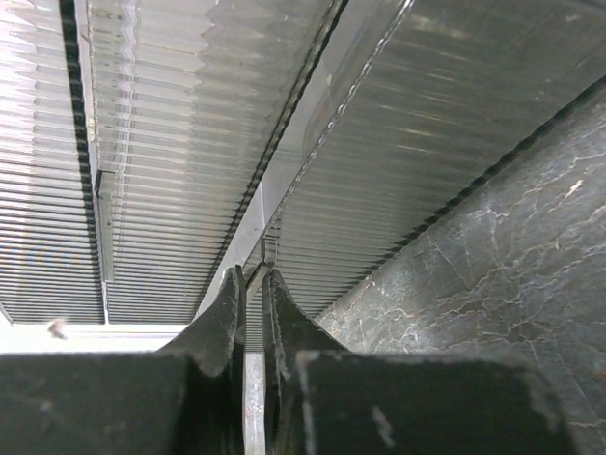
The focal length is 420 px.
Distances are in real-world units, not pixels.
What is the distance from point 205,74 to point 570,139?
0.281ft

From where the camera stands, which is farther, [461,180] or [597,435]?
[461,180]

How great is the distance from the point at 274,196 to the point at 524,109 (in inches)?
2.66

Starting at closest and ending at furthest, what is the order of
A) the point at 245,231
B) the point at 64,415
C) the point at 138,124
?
1. the point at 64,415
2. the point at 138,124
3. the point at 245,231

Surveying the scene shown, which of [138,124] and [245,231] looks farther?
[245,231]

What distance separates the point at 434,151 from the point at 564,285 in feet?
0.142

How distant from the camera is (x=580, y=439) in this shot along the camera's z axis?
0.311 ft

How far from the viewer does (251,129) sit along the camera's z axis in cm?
11.1

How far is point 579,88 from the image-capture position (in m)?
0.098

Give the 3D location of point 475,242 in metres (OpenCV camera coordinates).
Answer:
(0.050, 0.005, 0.127)

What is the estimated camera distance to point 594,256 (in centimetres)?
9.5

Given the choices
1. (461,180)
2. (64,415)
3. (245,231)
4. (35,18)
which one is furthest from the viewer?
(245,231)

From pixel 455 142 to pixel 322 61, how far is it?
4.1cm

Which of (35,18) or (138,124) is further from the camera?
(138,124)

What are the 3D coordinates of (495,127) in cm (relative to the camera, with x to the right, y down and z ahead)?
(4.6, -2.4, 10.6)

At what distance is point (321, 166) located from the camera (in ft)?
0.372

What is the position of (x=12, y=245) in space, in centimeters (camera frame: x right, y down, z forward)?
(-10.9, 0.7, 14.5)

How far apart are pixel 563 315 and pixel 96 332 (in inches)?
9.35

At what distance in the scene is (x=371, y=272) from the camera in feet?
0.575

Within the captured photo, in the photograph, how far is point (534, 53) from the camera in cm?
8.9

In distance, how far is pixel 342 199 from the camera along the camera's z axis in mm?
128

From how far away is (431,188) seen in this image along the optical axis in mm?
126

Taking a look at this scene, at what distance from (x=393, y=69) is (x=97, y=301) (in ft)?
0.594
